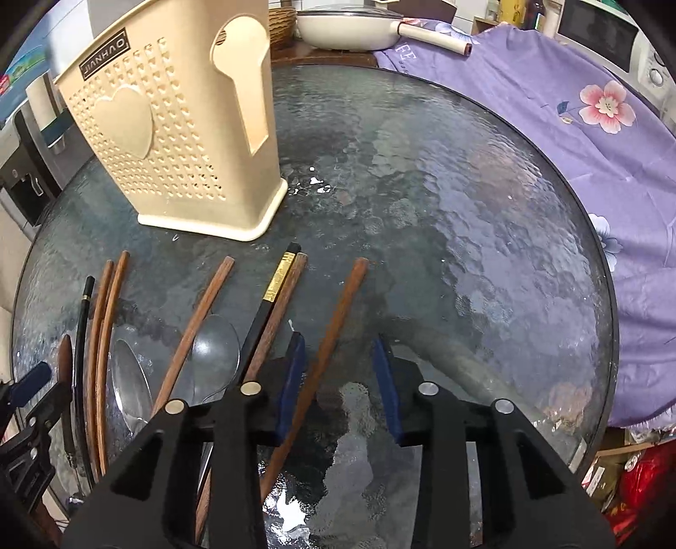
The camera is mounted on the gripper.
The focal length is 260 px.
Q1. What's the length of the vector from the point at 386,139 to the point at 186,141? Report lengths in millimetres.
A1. around 193 mm

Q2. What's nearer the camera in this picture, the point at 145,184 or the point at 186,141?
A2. the point at 186,141

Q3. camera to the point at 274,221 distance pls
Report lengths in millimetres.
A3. around 175 mm

